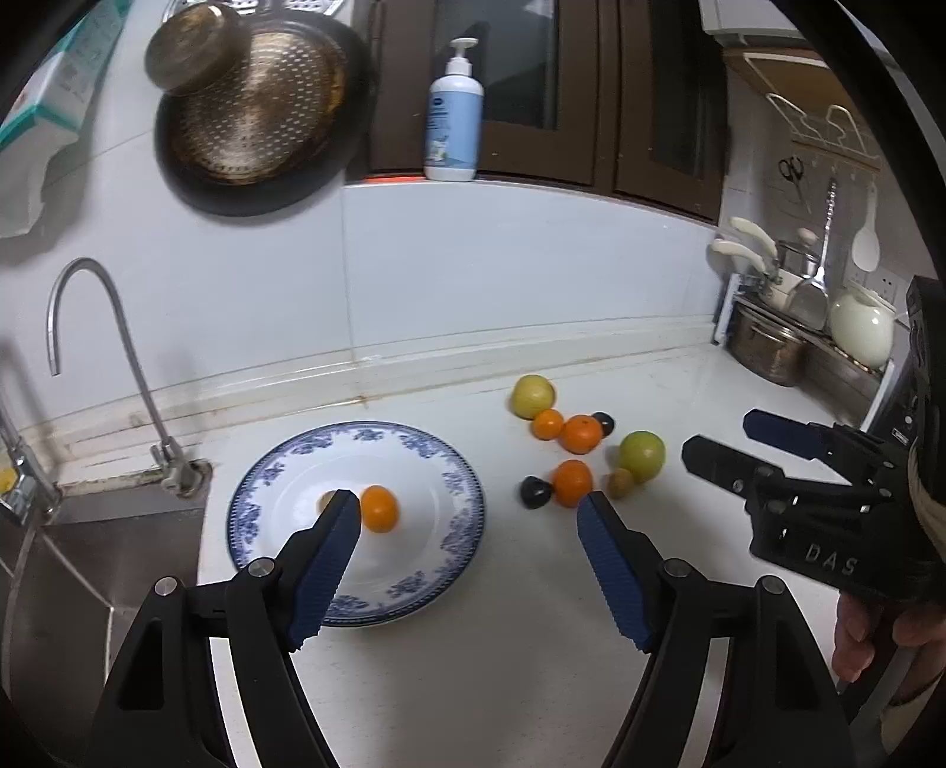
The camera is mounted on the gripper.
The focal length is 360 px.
Input: Viewing this photo upside down, on which side of the tap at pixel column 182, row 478 does the yellow-green fruit at pixel column 533, row 393 appear: right or left?
Output: Left.
Input: Where would you grab the tap, its right or left side, to pull it in toward the middle of the image?
Output: Right.
